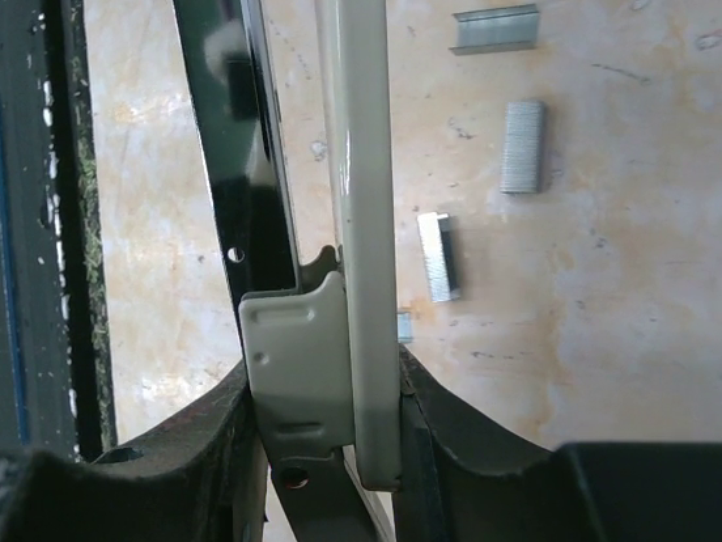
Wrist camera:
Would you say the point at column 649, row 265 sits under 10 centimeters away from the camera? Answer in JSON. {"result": false}
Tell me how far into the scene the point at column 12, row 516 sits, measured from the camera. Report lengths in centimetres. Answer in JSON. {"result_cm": 3.1}
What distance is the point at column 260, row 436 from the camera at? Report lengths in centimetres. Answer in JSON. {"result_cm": 10.5}
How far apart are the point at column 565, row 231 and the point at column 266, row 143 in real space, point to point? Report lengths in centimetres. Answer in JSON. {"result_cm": 12.5}
